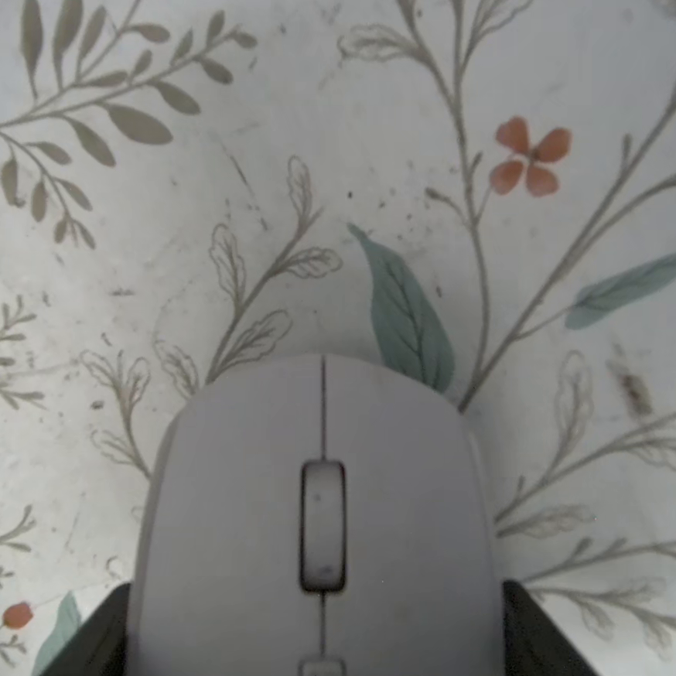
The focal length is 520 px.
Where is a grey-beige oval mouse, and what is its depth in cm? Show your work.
Location: (316, 659)
Endpoints: (136, 570), (494, 570)
Size in the image = 494 − 136 = 358 px
Real size ≈ 5.4 cm
Distance = focal length × real size ÷ size in the image = 520 × 5.4 ÷ 358 = 7.8 cm
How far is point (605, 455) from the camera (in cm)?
9.9
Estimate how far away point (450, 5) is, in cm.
9.4
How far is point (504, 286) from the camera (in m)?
0.098
